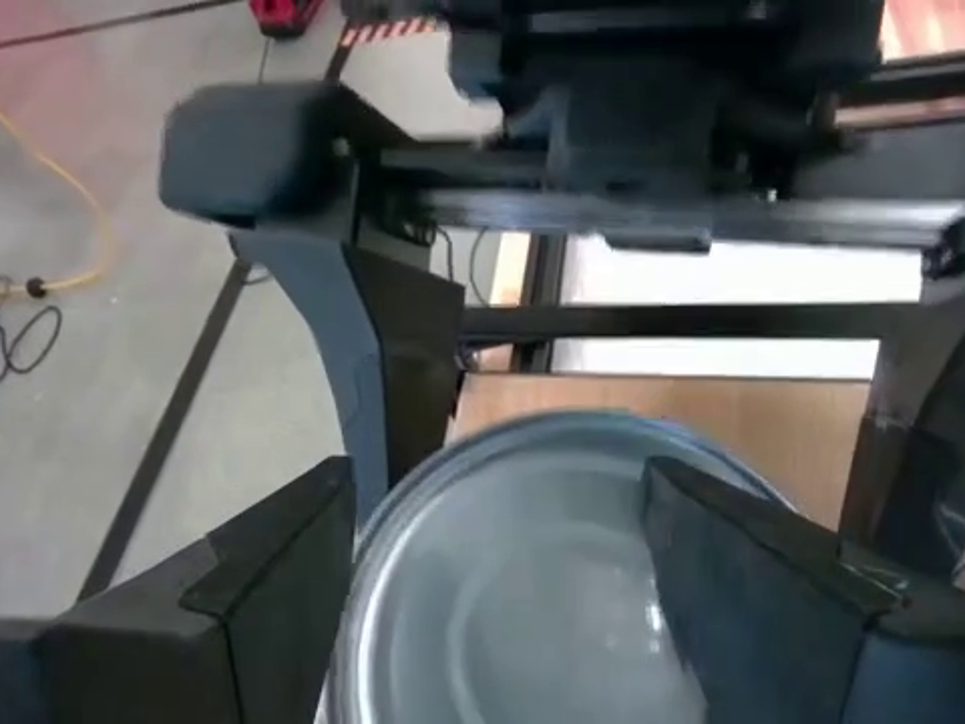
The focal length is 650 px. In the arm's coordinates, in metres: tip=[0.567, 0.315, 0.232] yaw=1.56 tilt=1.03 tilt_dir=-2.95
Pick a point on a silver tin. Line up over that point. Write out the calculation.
Silver tin: pixel (600, 564)
Going straight down, the gripper lands at: (513, 502)
Error right in the picture ≈ 0.012 m
Error up in the picture ≈ -0.011 m
Picture right, in the arm's axes = (cos(yaw), sin(yaw)) = (cos(1.56), sin(1.56)) = (0.011, 1.000)
Picture up, in the arm's axes = (-sin(yaw), cos(yaw)) = (-1.000, 0.011)
Move = error right · picture right + error up · picture up = 0.012 · (0.011, 1.000) + (-0.011) · (-1.000, 0.011) = (0.011, 0.012) m
New position = tip + move = (0.567, 0.315) + (0.011, 0.012) = (0.578, 0.327) m
Length of the move = √(0.011² + 0.012²) = 0.016 m
Lined up before the move (within 0.02 m)? 0.016 < 0.02, so yes
